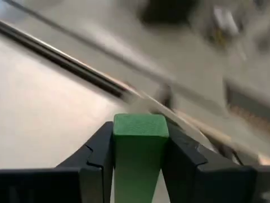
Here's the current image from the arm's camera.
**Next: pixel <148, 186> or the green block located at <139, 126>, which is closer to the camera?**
the green block located at <139, 126>

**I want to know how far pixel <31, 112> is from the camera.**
around 30.6cm

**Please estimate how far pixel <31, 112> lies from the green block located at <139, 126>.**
around 28.0cm

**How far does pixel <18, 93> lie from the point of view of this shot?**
around 31.8cm

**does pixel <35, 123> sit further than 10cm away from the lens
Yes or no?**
yes

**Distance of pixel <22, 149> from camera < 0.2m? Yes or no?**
no

